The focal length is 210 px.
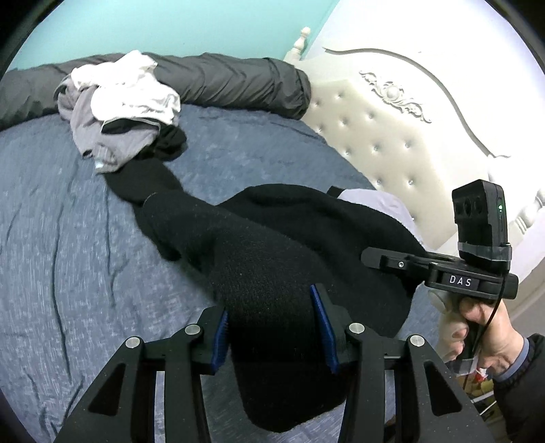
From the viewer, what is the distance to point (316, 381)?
0.097 metres

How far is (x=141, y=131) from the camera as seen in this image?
1.368 feet

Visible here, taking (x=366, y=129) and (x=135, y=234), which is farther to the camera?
(x=366, y=129)

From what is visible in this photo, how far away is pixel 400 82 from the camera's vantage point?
1.855 feet

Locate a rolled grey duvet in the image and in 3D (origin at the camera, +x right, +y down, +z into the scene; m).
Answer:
(221,81), at (-0.222, -0.640, 0.714)

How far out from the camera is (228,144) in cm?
62.5

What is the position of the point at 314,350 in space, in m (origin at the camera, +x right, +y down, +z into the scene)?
(0.021, 0.060, 0.095)

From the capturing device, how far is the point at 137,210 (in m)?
0.334

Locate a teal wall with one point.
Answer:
[170, 24]

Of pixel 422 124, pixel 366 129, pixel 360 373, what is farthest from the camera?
pixel 366 129

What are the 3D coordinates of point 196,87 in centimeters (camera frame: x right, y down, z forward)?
(-31.5, -58.4, 66.5)

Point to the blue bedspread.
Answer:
[85, 238]

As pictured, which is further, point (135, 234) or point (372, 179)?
point (372, 179)

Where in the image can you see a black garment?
[272, 238]

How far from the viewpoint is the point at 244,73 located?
0.753 meters

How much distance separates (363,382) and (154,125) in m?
0.609

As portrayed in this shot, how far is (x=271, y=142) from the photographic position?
29.18 inches

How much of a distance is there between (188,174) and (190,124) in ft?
0.987

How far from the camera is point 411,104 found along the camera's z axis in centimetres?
56.3

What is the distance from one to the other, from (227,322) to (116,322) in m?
0.250

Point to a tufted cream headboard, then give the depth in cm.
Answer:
(391,136), 66.5 cm

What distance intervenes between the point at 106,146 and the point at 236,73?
0.683 meters
